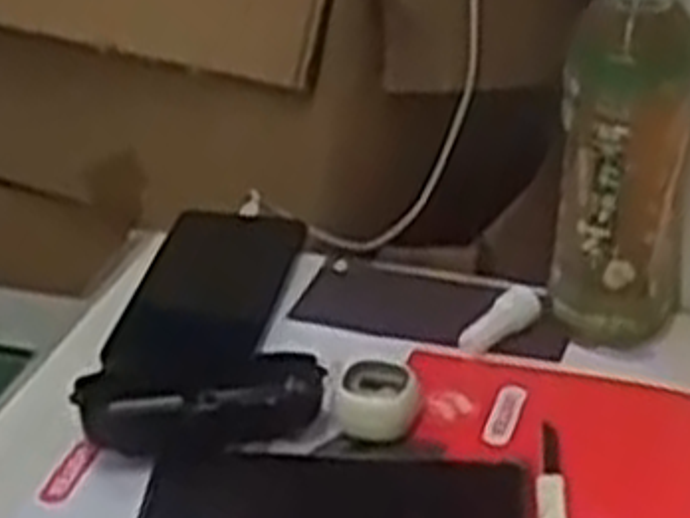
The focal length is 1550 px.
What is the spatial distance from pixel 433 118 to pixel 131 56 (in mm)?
196

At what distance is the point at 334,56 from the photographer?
0.98 m

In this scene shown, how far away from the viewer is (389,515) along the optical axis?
25.77 inches

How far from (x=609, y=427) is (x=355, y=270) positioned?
0.588 ft

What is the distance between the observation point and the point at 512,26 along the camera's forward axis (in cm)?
101.5

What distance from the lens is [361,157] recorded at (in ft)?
3.37

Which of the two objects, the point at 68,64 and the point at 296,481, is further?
the point at 68,64

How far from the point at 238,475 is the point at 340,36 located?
0.38 metres

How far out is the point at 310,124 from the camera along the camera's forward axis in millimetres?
1011

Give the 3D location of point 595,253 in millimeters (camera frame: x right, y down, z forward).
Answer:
(124, -3, 763)

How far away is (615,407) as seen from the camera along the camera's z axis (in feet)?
2.49

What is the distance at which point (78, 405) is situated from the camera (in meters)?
0.70

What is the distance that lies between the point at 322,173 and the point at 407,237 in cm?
10.7

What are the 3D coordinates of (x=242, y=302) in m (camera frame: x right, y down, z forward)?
(-0.074, 0.033, 1.155)

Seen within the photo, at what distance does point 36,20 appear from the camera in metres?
1.06

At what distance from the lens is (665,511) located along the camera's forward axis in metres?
0.74

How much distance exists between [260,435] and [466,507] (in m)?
0.11

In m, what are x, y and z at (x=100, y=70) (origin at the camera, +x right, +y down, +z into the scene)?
(-0.157, -0.121, 1.047)

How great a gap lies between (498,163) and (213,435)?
1.381ft
